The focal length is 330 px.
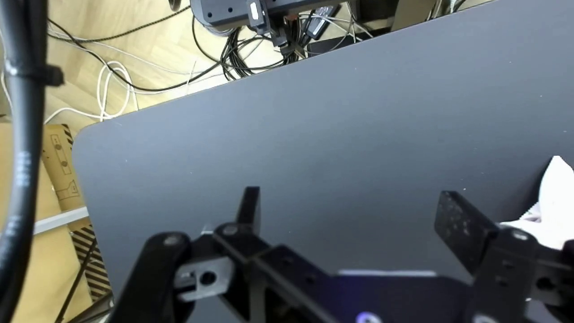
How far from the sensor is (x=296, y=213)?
47.8cm

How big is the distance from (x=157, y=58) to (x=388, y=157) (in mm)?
1233

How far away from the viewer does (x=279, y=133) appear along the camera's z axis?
466 millimetres

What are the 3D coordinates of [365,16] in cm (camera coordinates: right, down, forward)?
(25.3, -48.6, 109.0)

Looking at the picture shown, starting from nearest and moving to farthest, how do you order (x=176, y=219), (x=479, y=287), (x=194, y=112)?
1. (x=479, y=287)
2. (x=194, y=112)
3. (x=176, y=219)

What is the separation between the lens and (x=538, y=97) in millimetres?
387

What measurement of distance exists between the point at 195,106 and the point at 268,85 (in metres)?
0.117

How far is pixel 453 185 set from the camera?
42.3 cm

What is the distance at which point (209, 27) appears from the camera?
0.469 meters

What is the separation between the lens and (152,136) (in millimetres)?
513

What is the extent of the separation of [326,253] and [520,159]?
27.5 cm

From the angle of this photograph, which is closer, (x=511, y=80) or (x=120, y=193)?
(x=511, y=80)

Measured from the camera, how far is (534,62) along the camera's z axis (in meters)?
0.382

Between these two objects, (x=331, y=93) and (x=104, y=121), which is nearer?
(x=331, y=93)

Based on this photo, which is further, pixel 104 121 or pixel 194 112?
pixel 104 121

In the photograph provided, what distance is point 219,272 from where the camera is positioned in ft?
0.373

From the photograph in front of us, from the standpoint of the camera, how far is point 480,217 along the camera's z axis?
12.9 centimetres

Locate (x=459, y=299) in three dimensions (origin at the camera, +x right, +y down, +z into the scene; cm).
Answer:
(4.4, 3.6, 8.6)

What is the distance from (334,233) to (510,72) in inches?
11.69

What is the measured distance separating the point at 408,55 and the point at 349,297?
39.9 centimetres

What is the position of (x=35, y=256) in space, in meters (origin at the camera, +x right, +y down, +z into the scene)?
(-0.914, 0.339, 1.189)

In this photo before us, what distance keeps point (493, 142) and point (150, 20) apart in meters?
1.373

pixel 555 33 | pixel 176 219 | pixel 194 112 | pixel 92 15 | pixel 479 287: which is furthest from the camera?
pixel 92 15
